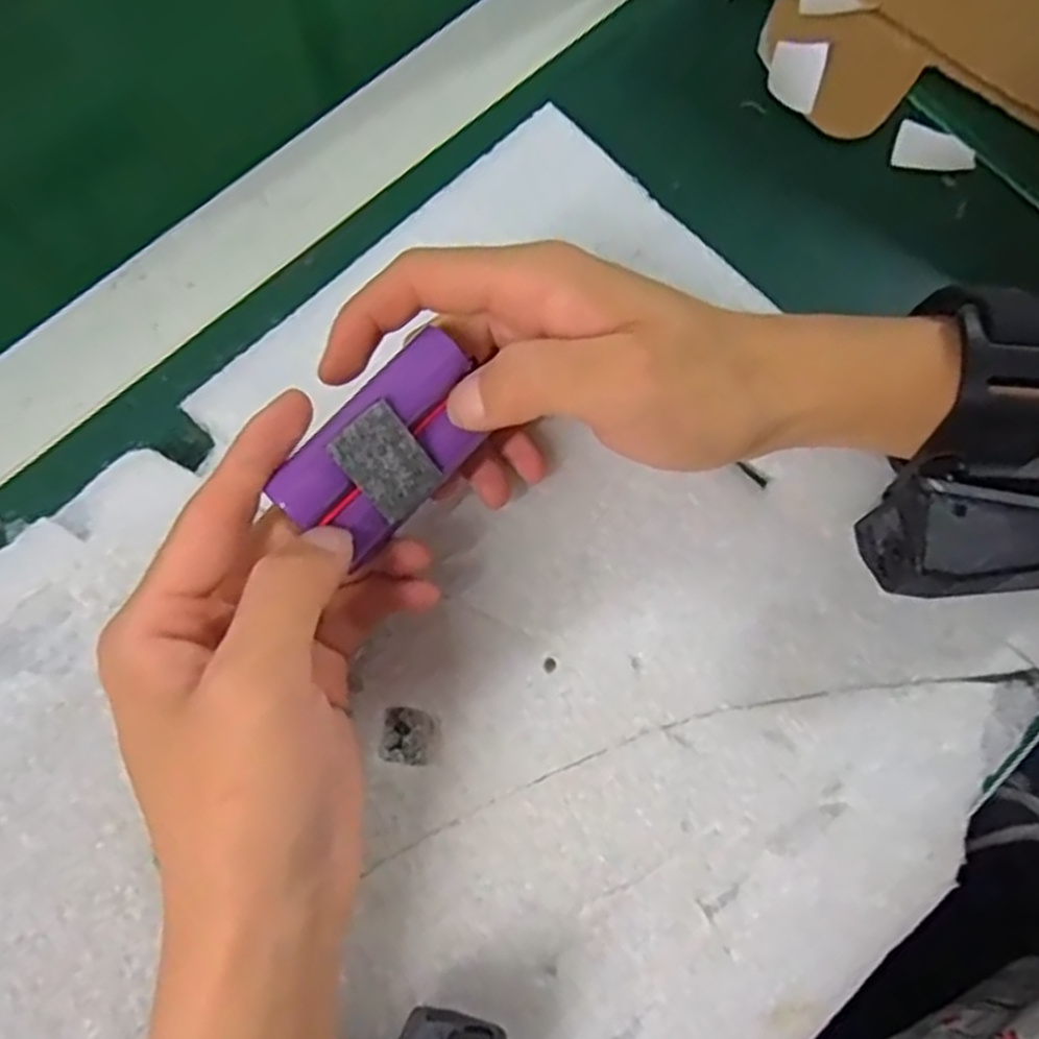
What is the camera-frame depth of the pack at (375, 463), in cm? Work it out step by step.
Edges: (299, 529), (471, 358)
Actual size across the view ≈ 6.9 cm
Size in the image = √((471 - 299)² + (529 - 358)²) = 243 px
Focal length ≈ 830 px
Distance from the camera = focal length · actual size / size in the image = 830 · 6.9 / 243 = 23.6 cm
